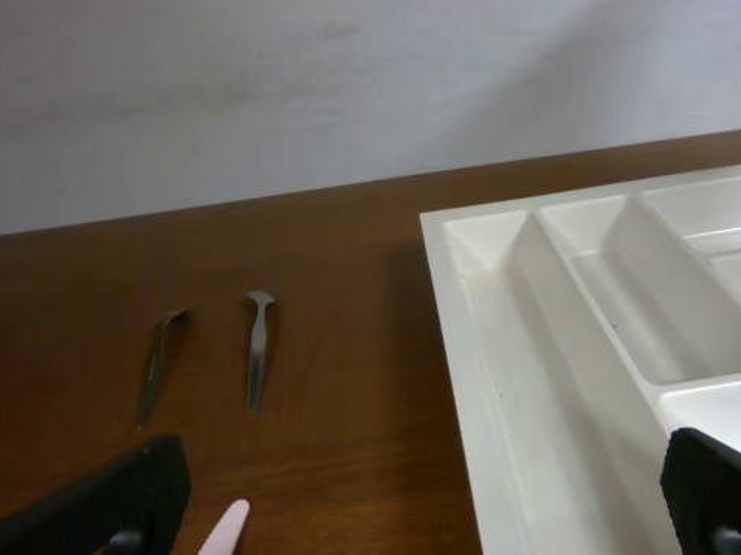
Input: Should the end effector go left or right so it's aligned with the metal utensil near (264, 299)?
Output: left
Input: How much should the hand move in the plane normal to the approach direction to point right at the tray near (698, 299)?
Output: 0.179m right, 0.087m down
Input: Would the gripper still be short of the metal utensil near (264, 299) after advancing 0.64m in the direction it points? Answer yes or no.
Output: no
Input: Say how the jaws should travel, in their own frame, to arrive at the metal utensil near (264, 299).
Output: 0.140m left, 0.130m down, 0.303m forward
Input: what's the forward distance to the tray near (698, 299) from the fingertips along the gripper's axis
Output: about 0.225m
